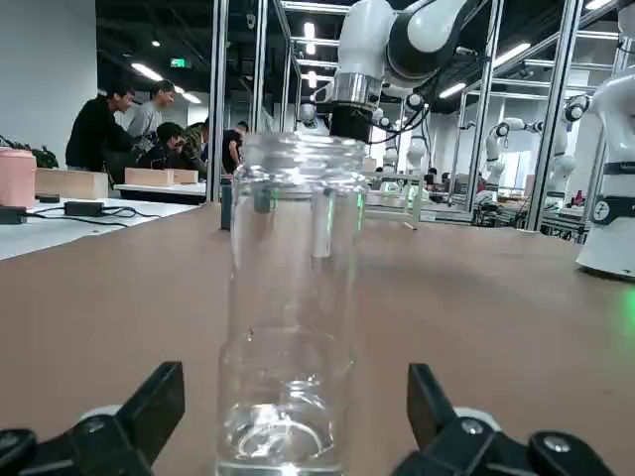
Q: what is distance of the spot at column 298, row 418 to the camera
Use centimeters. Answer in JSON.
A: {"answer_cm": 17.3}
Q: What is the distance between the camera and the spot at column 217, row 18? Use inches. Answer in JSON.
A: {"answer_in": 51.0}
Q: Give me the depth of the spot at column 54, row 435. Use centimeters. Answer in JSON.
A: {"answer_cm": 20.3}
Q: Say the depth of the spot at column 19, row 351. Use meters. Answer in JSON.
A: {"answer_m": 0.285}
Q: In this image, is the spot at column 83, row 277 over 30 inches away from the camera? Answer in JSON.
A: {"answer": false}
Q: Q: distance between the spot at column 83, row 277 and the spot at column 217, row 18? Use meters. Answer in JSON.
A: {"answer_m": 1.154}
